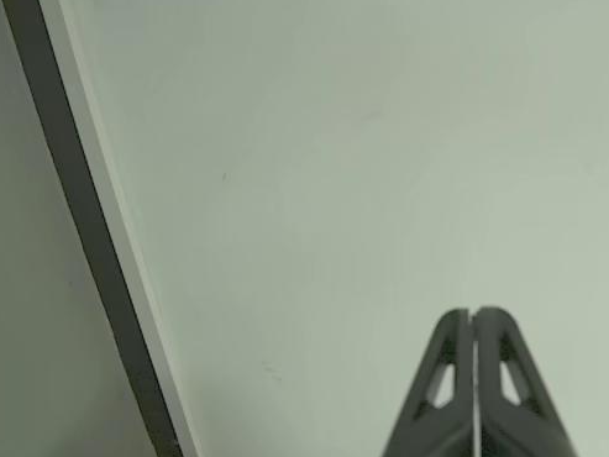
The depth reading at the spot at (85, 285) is eighty-five centimetres.
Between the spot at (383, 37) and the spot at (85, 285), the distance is forty-nine centimetres.
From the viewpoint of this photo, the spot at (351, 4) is sixty-four centimetres away.
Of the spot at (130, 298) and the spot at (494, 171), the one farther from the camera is the spot at (130, 298).
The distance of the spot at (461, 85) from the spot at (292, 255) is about twenty-nine centimetres.
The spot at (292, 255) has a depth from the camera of seventy-eight centimetres.
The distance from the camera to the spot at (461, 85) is sixty-four centimetres.
